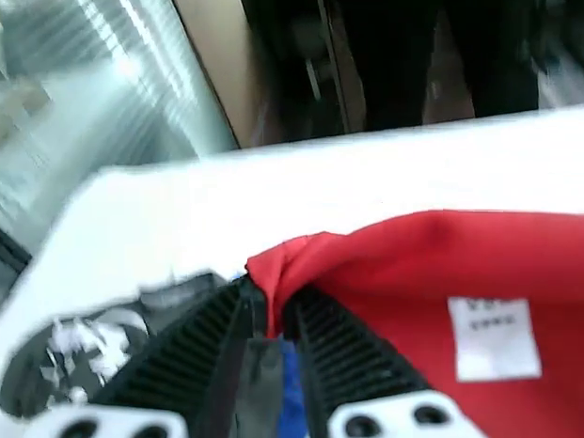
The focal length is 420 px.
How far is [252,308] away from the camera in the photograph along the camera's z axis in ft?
0.38

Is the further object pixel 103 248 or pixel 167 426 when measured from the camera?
pixel 103 248

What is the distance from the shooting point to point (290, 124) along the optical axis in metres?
1.84

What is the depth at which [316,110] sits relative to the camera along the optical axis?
6.096 ft

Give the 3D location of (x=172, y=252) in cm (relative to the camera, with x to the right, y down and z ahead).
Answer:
(-14.5, 4.1, 51.8)

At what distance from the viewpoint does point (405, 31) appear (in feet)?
3.12

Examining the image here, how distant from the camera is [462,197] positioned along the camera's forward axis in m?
0.47

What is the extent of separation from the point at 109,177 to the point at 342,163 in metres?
0.36

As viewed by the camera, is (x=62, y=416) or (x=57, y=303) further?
(x=57, y=303)

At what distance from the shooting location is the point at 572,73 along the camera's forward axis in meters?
1.55

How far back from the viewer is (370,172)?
532 mm

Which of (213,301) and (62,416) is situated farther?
(213,301)

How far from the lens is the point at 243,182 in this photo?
0.57 meters

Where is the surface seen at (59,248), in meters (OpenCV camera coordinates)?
(-0.312, 0.040, 0.573)

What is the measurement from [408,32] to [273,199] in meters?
0.64

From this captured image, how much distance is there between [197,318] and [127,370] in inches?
0.86

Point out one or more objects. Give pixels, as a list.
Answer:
- tan panel [212,67]

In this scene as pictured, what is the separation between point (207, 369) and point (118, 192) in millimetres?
592
